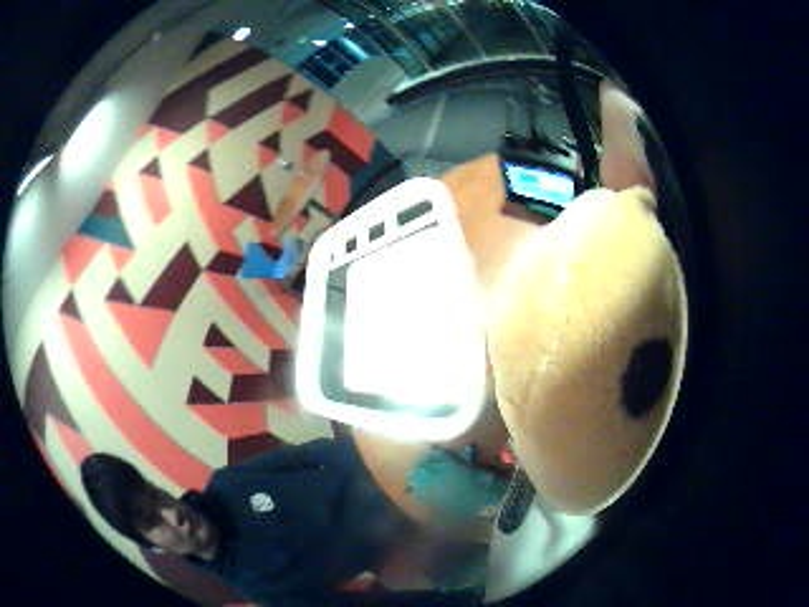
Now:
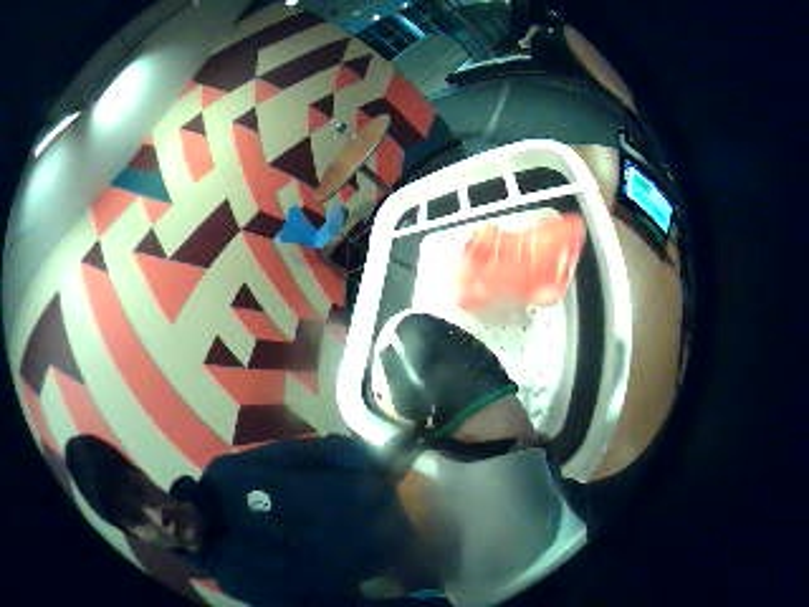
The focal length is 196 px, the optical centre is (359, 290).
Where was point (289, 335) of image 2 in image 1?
[263, 366]
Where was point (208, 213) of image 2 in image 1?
[171, 256]
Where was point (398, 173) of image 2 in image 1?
[346, 198]
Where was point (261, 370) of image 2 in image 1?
[242, 403]
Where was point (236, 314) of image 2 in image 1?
[209, 353]
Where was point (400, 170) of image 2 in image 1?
[348, 195]
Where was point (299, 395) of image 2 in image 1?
[281, 423]
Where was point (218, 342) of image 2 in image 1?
[196, 382]
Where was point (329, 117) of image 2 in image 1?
[277, 153]
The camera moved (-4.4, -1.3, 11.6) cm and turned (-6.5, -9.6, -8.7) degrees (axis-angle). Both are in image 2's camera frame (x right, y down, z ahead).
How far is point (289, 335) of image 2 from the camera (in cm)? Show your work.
Match in image 1: (263, 366)
Lens distortion: too large to triangulate
Depth ~ 155.9 cm
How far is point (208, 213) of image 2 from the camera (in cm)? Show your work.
Match in image 1: (171, 256)
Lens distortion: too large to triangulate
Depth ~ 137.4 cm
